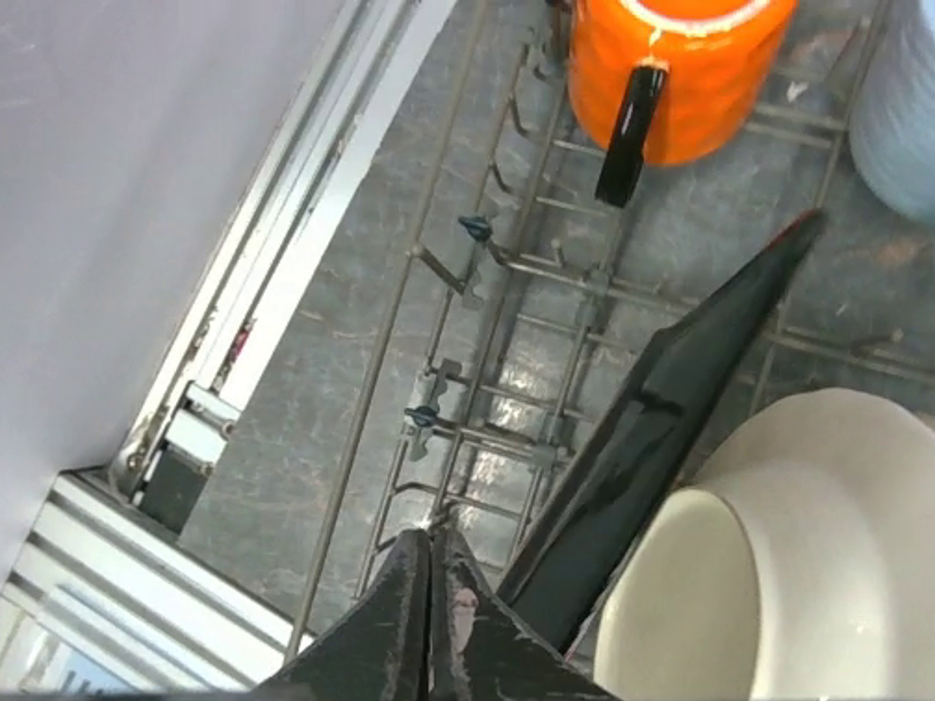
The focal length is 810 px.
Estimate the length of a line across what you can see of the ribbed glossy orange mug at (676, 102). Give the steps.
Actual size: about 7.7 cm
Opposite edges: (572, 102), (754, 102)
Size in the image = 754 - 572 = 182 px
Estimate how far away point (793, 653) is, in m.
0.228
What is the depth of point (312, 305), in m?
0.460
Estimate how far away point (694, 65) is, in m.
0.299
